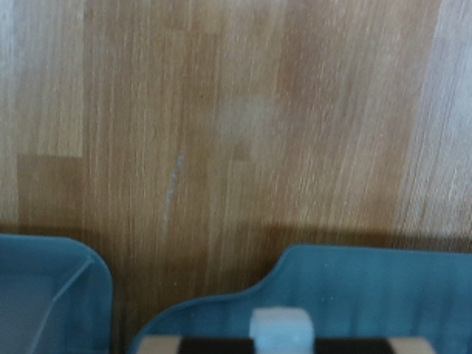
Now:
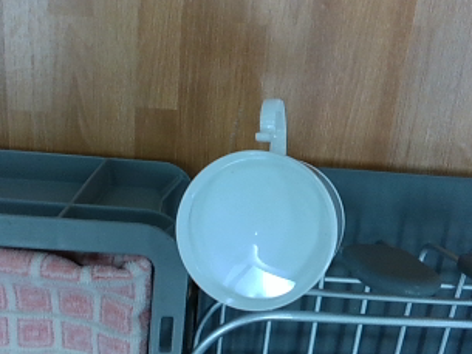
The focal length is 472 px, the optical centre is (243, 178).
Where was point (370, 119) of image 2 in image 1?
[370, 170]
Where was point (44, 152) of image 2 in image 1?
out of view
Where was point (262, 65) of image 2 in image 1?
[211, 93]
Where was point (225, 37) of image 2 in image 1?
[153, 51]
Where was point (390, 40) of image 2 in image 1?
[402, 58]
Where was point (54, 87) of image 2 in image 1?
out of view
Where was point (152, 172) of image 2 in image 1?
[43, 253]
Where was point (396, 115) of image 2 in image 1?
[408, 164]
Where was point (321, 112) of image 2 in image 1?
[299, 160]
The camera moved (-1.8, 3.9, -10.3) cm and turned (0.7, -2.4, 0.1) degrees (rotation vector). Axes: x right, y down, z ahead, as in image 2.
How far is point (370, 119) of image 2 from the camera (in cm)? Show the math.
In image 1: (370, 170)
Lens distortion: small
Corrected for the turn = (370, 170) rotated by (-0.7, 2.4, -0.1) degrees = (391, 175)
Parallax in y = 175 − 119 = 56 px
Pixels from centre = 175 − 178 = -3 px
Depth = (focal length × move down − pixels from centre × move ahead) / parallax = (472 × 3.9 − (-3) × (-10.3)) / 56 = (1840.8 − 30.9) / 56 = 1809.9 / 56 = 32.3 cm
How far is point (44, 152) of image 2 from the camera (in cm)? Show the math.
In image 1: out of view, so can't triangulate
Depth ≈ 31.7 cm
